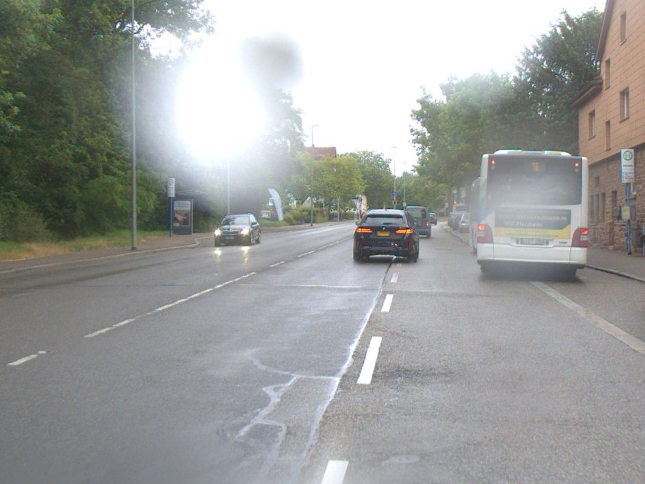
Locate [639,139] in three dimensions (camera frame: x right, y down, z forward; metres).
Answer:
(10.96, -3.37, 32.90)

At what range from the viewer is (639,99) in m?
33.0

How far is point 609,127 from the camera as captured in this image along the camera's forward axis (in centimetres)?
3828

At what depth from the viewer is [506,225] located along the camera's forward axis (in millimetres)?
21733

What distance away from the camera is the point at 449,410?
25.2ft

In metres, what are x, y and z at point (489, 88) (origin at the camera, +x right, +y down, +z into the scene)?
(8.80, -7.73, 50.74)

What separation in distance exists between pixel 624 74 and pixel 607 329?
24.5 meters

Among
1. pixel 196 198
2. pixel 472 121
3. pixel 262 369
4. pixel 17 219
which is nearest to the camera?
pixel 262 369

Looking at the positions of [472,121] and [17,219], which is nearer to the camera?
[17,219]

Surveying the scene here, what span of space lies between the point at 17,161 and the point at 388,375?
29.7 meters

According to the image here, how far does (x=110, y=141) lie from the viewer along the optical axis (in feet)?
134

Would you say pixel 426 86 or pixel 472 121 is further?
pixel 426 86

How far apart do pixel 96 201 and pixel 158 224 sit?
24.2m

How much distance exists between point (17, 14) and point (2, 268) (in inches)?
247

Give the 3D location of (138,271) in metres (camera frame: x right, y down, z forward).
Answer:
(-4.52, 0.69, 24.56)

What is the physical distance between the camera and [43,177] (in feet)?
151

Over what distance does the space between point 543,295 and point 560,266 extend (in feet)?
16.9

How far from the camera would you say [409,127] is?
2563 inches

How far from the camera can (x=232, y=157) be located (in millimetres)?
79399

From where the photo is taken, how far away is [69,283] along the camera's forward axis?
21.0 metres

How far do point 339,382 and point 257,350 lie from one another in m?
2.03

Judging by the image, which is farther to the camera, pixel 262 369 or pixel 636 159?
pixel 636 159

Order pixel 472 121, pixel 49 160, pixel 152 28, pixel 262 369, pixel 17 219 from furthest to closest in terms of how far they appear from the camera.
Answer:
pixel 152 28 > pixel 472 121 > pixel 49 160 > pixel 17 219 > pixel 262 369
